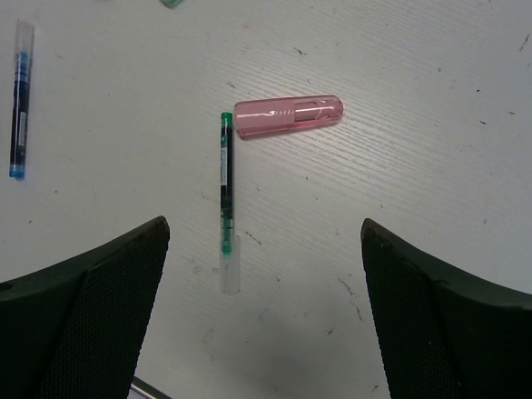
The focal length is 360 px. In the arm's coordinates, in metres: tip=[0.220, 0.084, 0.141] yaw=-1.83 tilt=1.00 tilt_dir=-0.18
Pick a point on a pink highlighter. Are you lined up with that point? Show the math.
Pink highlighter: at (267, 116)
Going straight down, the gripper lands at: (292, 225)
Offset right in the picture ≈ -0.018 m
Offset up in the picture ≈ 0.083 m
Picture right, in the arm's axes = (cos(yaw), sin(yaw)) = (cos(-1.83), sin(-1.83)) = (-0.256, -0.967)
Picture up, in the arm's axes = (-sin(yaw), cos(yaw)) = (0.967, -0.256)
Move = offset right · picture right + offset up · picture up = -0.018 · (-0.256, -0.967) + 0.083 · (0.967, -0.256) = (0.085, -0.004) m
New position = tip + move = (0.220, 0.084) + (0.085, -0.004) = (0.305, 0.080) m
Distance to move = √(0.085² + (-0.004)²) = 0.085 m
Lined up (within 0.02 m)? 0.085 ≥ 0.02, so no
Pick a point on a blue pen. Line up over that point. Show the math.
Blue pen: at (25, 30)
Going straight down, the gripper lands at: (292, 225)
Offset right in the picture ≈ -0.244 m
Offset up in the picture ≈ 0.175 m
Picture right, in the arm's axes = (cos(yaw), sin(yaw)) = (cos(-1.83), sin(-1.83)) = (-0.256, -0.967)
Picture up, in the arm's axes = (-sin(yaw), cos(yaw)) = (0.967, -0.256)
Move = offset right · picture right + offset up · picture up = -0.244 · (-0.256, -0.967) + 0.175 · (0.967, -0.256) = (0.232, 0.191) m
New position = tip + move = (0.220, 0.084) + (0.232, 0.191) = (0.452, 0.275) m
Distance to move = √(0.232² + 0.191²) = 0.301 m
Already lined up (within 0.02 m)? 0.301 ≥ 0.02, so no
